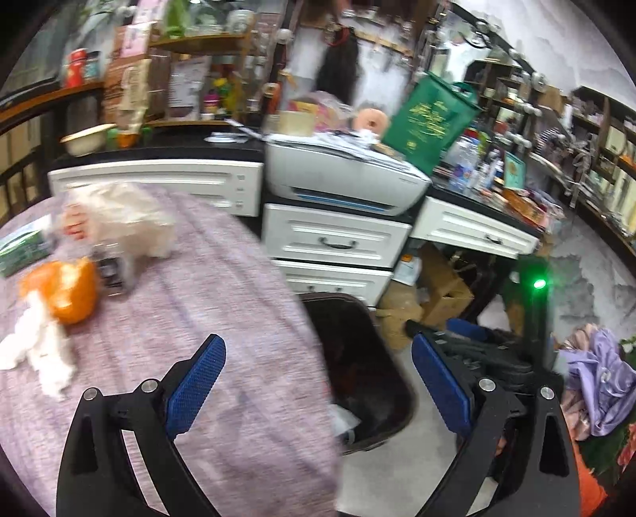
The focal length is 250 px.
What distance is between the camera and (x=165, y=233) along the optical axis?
21.1cm

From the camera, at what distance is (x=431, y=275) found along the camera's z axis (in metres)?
1.082

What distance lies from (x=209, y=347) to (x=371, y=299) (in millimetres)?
820

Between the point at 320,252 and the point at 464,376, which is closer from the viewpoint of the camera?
the point at 464,376

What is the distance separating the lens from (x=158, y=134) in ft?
1.822

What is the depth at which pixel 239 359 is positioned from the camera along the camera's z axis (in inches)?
6.95

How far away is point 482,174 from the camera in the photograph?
2.558 ft

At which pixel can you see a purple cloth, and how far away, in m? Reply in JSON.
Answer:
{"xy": [223, 318], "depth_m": 0.203}

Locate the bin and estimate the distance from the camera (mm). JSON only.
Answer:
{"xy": [358, 350], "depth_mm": 502}

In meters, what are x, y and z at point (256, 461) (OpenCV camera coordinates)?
(-0.041, 0.127, 0.118)

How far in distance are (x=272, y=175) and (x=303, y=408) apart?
0.515 m

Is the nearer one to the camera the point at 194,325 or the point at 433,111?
the point at 194,325

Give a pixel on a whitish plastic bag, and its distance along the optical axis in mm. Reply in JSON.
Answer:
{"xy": [127, 223], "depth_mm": 164}

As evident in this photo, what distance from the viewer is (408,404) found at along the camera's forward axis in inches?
13.38

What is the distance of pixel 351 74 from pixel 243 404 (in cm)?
94.4

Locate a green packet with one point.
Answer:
(20, 251)

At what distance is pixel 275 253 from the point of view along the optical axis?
0.708 m

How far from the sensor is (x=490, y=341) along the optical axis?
0.653 feet

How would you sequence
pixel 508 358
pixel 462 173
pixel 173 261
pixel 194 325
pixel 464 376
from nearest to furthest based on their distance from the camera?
1. pixel 464 376
2. pixel 508 358
3. pixel 194 325
4. pixel 173 261
5. pixel 462 173

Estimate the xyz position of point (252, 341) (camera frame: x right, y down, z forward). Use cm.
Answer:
(-5.5, 6.2, 19.3)

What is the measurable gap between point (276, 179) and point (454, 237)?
2.035 ft
